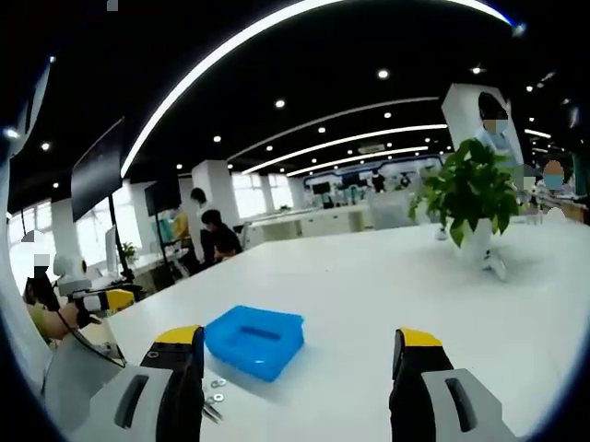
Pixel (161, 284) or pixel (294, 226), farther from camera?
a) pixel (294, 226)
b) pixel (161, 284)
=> a) pixel (294, 226)
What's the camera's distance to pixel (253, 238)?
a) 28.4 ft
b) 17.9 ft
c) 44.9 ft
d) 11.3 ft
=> d) 11.3 ft
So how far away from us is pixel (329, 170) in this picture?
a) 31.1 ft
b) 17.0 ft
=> b) 17.0 ft
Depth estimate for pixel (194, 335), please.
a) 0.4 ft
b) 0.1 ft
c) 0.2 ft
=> a) 0.4 ft
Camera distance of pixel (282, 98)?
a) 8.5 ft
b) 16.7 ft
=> a) 8.5 ft
